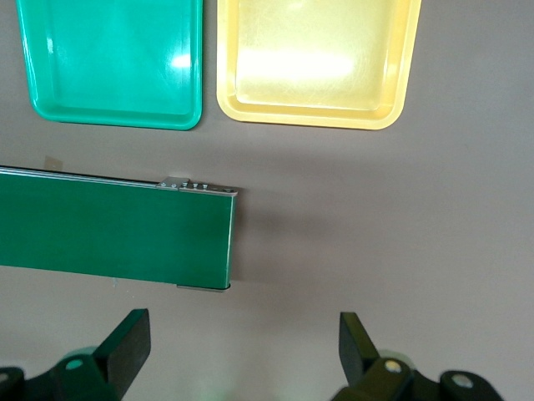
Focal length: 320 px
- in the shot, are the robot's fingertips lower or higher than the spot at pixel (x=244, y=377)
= higher
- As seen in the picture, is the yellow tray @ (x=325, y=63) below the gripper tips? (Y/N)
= N
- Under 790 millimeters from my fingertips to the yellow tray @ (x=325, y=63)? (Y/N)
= Y
